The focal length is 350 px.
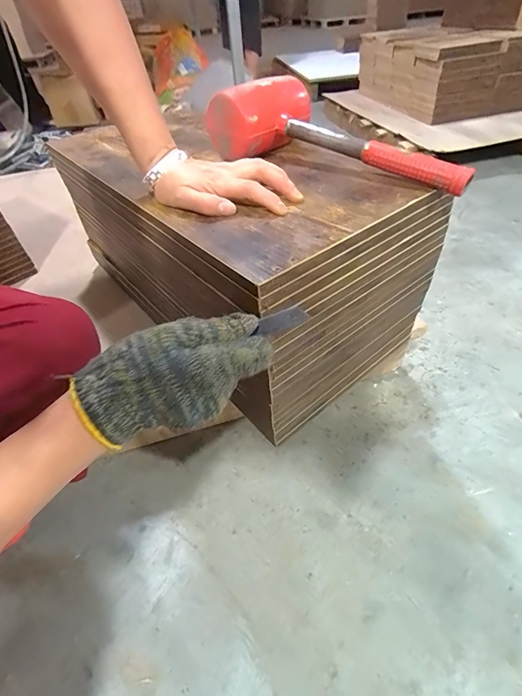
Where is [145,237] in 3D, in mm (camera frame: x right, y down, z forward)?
(-135, -130, 408)

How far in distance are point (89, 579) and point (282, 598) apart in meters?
0.26

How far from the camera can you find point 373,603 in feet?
1.45

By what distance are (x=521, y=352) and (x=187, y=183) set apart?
71.7cm

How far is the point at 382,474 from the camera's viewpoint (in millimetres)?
551

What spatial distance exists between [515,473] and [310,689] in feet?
1.33

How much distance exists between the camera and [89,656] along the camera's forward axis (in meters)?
0.43

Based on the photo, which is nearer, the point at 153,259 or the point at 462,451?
the point at 153,259

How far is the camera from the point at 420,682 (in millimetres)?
392

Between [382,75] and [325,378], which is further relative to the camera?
[382,75]

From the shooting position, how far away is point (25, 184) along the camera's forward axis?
44.46 inches

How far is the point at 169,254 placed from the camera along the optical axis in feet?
1.23

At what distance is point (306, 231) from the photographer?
1.018 feet

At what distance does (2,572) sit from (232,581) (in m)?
0.32

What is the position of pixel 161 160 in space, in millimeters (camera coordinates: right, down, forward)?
(-103, -196, 361)

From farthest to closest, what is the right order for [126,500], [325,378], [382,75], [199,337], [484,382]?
[382,75] → [484,382] → [126,500] → [325,378] → [199,337]

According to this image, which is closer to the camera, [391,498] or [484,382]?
[391,498]

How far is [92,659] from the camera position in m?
0.43

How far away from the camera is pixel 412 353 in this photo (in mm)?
723

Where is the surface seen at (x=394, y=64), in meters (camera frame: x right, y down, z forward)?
(0.650, -1.377, 1.673)

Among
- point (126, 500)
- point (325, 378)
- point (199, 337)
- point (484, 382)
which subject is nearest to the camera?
point (199, 337)

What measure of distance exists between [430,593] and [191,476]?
363mm

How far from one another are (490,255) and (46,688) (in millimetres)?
1217
